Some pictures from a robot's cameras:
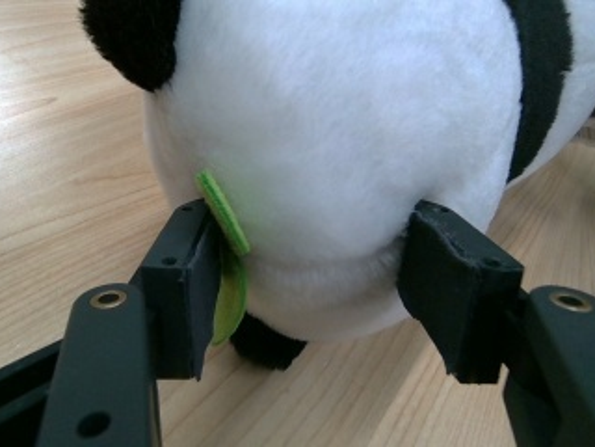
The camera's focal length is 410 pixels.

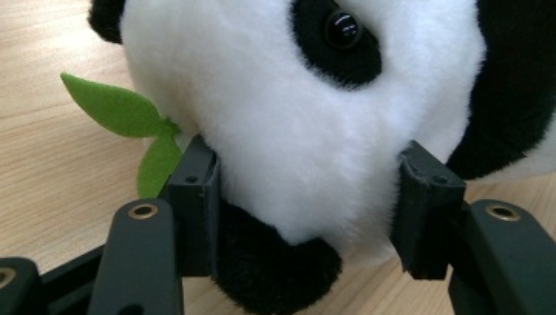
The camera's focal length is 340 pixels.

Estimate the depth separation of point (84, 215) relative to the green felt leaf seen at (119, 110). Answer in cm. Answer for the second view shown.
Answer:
2.4
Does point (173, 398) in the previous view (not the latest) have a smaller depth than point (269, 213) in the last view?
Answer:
Nope.
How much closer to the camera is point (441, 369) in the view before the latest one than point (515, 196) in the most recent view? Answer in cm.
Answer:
2.6
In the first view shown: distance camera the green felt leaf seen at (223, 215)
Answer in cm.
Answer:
8.9
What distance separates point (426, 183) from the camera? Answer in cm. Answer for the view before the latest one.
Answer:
9.4
